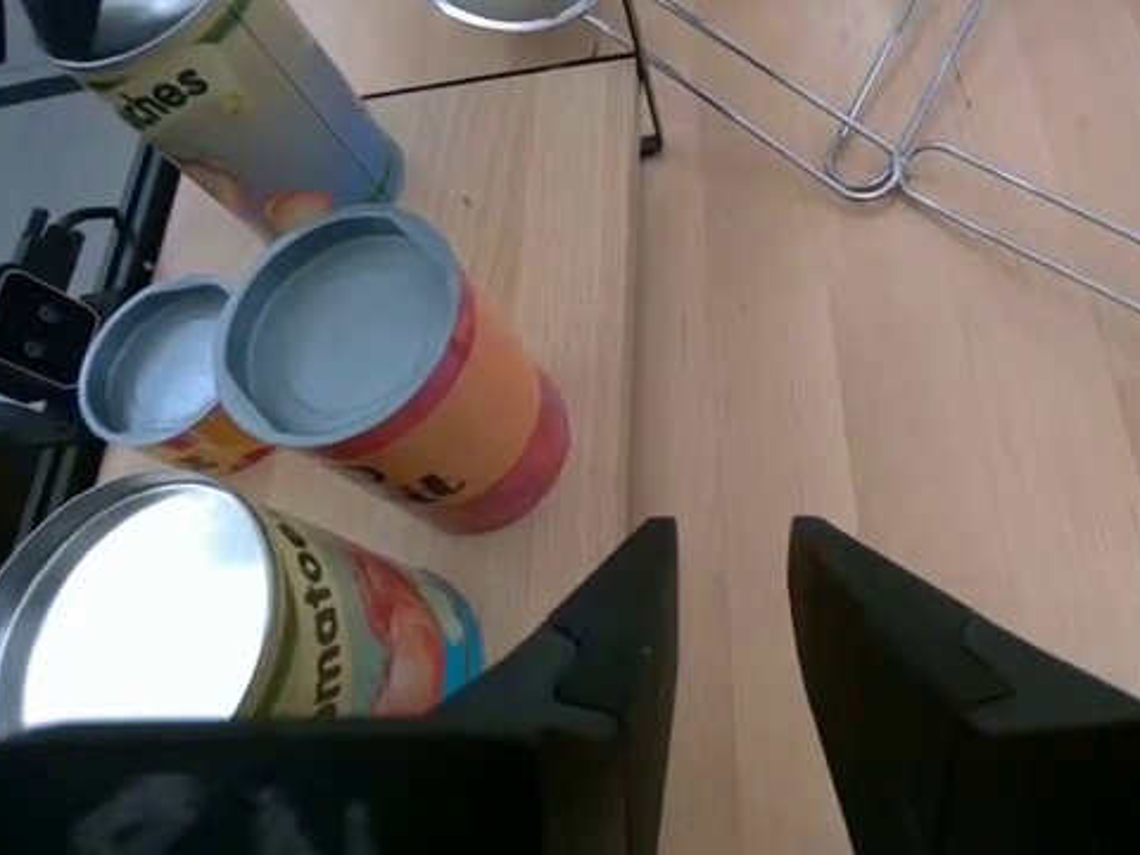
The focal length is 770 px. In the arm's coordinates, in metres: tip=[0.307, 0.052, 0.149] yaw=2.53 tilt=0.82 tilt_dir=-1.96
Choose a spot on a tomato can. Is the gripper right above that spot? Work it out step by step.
Tomato can: at (181, 606)
Where the gripper would land: (815, 685)
Error right in the image ≈ -0.112 m
Error up in the image ≈ 0.001 m
Image right, in the arm's axes = (cos(yaw), sin(yaw)) = (cos(2.53), sin(2.53)) = (-0.819, 0.574)
Image up, in the arm's axes = (-sin(yaw), cos(yaw)) = (-0.574, -0.819)
Move = error right × image right + error up × image up = -0.112 × (-0.819, 0.574) + 0.001 × (-0.574, -0.819) = (0.091, -0.065) m
Target = tip + move = (0.307, 0.052) + (0.091, -0.065) = (0.398, -0.013) m
Length of the move = √(0.091² + (-0.065)²) = 0.112 m
Lined up (within 0.02 m)? 0.112 ≥ 0.02, so no
